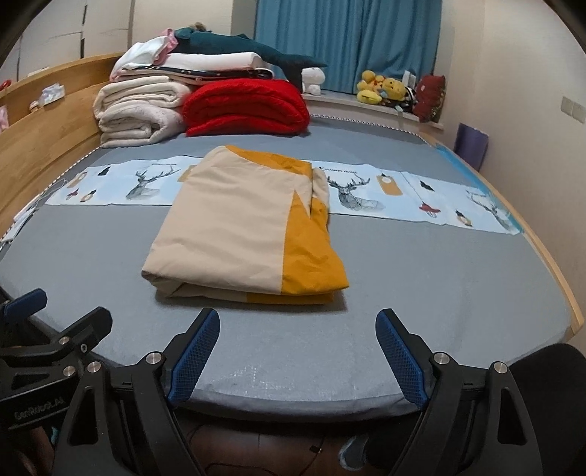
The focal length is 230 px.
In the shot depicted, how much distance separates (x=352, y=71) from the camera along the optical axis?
1.608 metres

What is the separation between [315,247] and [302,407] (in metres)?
0.219

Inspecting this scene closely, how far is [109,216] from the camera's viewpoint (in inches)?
18.67

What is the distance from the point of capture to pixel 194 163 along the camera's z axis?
2.294 feet

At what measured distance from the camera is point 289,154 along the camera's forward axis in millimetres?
779

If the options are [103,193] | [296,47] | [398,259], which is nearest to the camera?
[398,259]

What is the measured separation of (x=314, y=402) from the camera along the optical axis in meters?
0.225

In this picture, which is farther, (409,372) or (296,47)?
(296,47)

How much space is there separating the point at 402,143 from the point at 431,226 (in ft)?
2.591

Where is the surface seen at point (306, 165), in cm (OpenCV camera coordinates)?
(3.0, -16.4, 50.6)

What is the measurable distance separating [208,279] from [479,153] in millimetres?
1602

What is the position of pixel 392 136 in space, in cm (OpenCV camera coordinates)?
(57.0, -59.2, 116.7)

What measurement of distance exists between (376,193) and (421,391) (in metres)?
0.610

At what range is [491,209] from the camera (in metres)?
0.638

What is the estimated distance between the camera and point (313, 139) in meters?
0.939

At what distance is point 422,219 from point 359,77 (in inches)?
69.94

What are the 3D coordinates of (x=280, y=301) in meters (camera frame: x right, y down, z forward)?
(-0.018, 0.090, 0.324)

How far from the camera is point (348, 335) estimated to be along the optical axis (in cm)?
29.6

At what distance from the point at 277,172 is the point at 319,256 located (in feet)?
0.771

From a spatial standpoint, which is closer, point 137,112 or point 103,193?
point 103,193

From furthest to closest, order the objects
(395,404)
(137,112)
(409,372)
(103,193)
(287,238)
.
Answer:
1. (137,112)
2. (103,193)
3. (287,238)
4. (395,404)
5. (409,372)

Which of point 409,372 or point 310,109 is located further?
point 310,109

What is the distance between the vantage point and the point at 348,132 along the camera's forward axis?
1.105 meters
